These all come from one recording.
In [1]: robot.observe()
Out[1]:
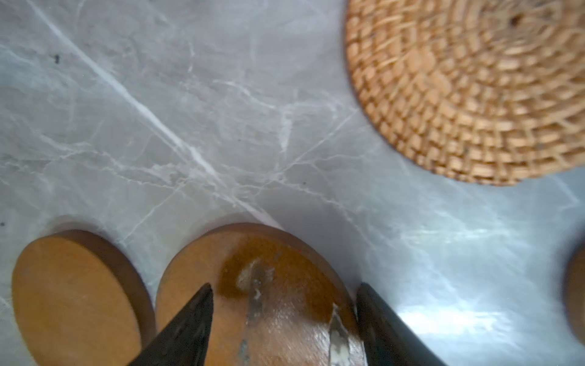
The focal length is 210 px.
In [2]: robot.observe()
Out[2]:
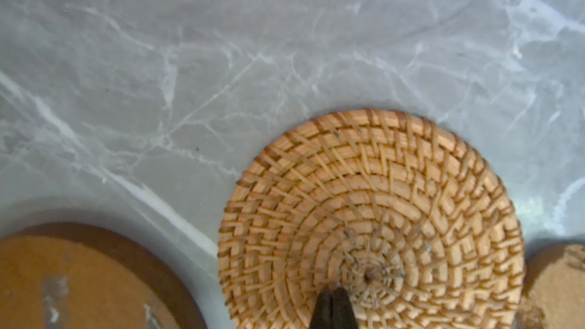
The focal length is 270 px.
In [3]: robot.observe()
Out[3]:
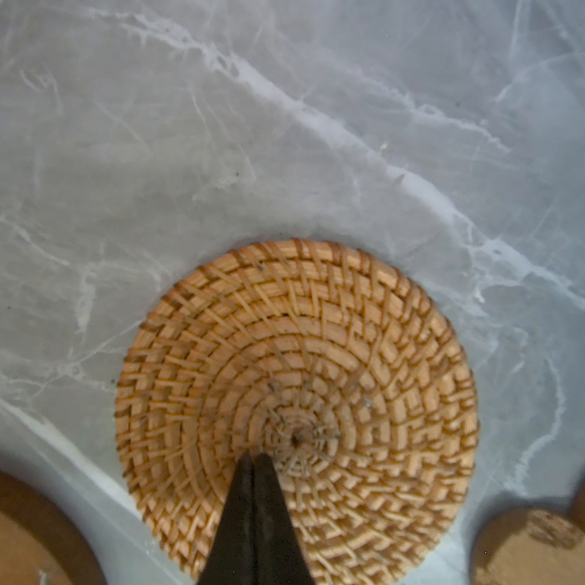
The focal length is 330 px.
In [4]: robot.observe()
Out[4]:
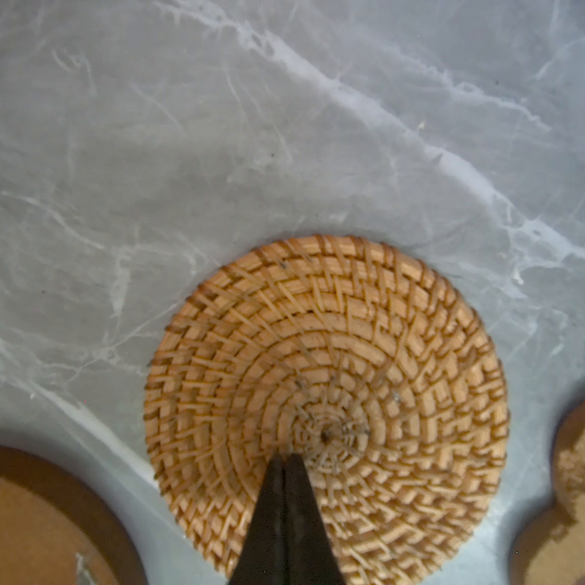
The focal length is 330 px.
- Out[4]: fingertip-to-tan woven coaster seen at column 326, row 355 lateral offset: 1.3 centimetres right
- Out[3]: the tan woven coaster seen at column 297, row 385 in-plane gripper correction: 1.3 centimetres right; 2.0 centimetres up
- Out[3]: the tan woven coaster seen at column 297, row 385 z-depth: 9.6 centimetres
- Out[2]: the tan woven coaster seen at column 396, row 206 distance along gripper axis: 1.3 centimetres
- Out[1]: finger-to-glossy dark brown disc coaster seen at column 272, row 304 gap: 0.6 centimetres
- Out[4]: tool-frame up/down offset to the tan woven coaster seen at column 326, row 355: 2.9 centimetres up
